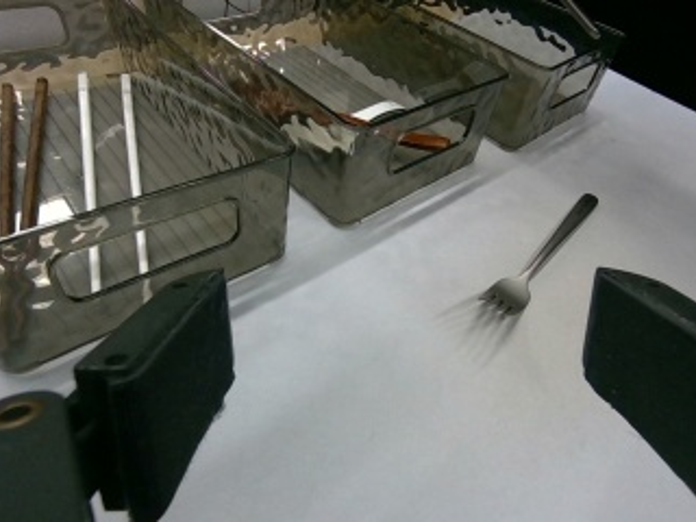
Distance of the surface at column 218, row 481 relative to the fork at column 529, row 270? A rough figure will do.
=> About 22 centimeters apart.
Work out how far the surface at column 483, row 266 is from the surface at column 542, row 344. A rough figure will do.
=> It's about 6 centimeters.
Give me the depth of the fork at column 529, row 270. A rough figure will do.
=> Depth: 30 centimeters.
Say which is more distant from the camera: the surface at column 483, row 266 or the surface at column 233, row 449.
=> the surface at column 483, row 266
Is the surface at column 57, row 203 located more distant from the camera compared to the surface at column 568, row 201? Yes or no?
=> no
Where along the depth axis is the surface at column 218, row 481, counting from the camera? A rough figure will do.
=> The camera is 20 centimeters from the surface at column 218, row 481.
How far does the surface at column 542, row 344 lie from the point of view of this shot? A rough figure will do.
=> It's about 27 centimeters away.
